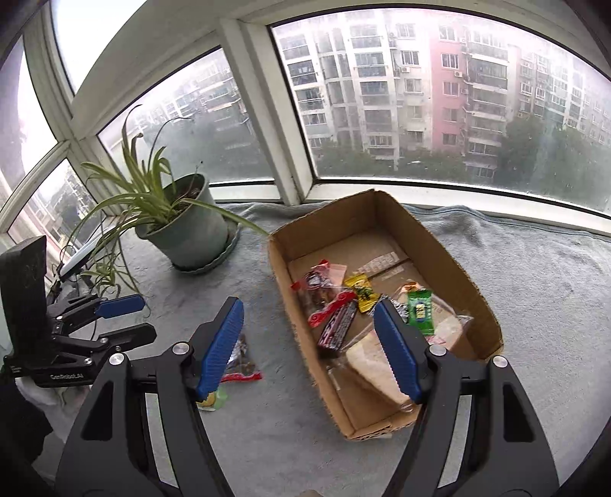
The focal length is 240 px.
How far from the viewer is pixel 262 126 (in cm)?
29.8

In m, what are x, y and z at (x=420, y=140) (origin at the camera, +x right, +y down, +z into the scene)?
(0.169, -0.151, 0.298)

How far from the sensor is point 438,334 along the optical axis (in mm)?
177

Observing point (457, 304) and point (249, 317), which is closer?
point (457, 304)

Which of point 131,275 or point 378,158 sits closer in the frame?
point 378,158

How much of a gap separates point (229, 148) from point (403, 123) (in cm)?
32.2

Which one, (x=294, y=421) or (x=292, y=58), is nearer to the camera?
(x=294, y=421)

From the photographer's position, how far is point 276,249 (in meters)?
0.307

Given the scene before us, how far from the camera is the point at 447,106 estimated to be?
0.241 m

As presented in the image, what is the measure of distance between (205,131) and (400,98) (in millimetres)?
359

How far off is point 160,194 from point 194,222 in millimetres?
80

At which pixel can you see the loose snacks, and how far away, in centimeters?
(238, 361), 24.0 centimeters

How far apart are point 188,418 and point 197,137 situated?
0.499 m

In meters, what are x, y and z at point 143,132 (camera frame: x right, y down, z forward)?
(-0.411, -0.275, 0.440)

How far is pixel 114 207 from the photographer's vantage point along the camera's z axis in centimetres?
65.3

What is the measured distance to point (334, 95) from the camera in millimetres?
289

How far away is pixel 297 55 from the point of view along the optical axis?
0.826ft

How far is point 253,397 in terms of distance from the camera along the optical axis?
0.225 metres

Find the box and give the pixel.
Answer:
(306, 336)
